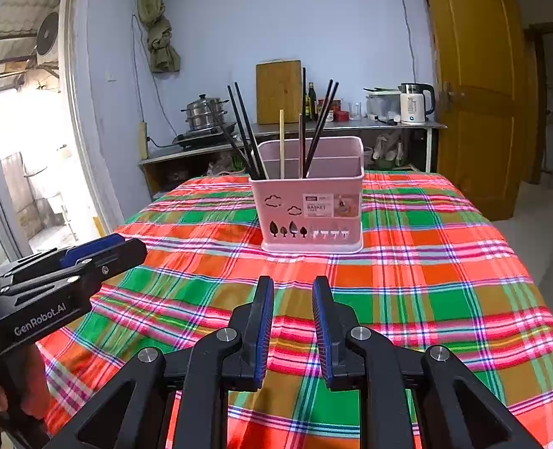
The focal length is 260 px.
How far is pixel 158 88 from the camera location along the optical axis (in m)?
1.635

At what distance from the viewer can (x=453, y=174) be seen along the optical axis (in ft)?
4.473

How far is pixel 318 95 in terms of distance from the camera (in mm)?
1585

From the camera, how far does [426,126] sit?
3.783 ft

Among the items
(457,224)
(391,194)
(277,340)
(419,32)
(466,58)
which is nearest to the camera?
(277,340)

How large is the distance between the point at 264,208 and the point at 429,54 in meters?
1.865

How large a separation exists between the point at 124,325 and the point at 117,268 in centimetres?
17.3

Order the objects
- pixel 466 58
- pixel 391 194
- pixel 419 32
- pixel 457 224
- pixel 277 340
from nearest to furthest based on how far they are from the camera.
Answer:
pixel 277 340, pixel 457 224, pixel 391 194, pixel 466 58, pixel 419 32

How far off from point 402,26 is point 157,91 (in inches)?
69.79

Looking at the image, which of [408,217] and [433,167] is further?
[433,167]

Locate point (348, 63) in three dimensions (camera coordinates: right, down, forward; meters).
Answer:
(0.472, -1.082, 1.448)

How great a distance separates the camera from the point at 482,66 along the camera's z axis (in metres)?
0.985

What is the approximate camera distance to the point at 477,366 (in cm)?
15.0

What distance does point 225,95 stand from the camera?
165.7 cm

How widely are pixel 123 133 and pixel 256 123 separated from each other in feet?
3.018

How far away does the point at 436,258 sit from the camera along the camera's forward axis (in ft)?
0.950

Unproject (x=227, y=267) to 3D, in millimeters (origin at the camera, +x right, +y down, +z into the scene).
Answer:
(-68, 59, 347)

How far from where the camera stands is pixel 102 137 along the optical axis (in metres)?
1.119

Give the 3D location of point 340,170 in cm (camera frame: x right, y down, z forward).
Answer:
(8.5, -7.2, 33.5)

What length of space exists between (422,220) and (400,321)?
0.684ft

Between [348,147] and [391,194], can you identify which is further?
[391,194]

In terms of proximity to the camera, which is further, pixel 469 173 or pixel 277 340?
pixel 469 173

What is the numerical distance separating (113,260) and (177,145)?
63.45 inches
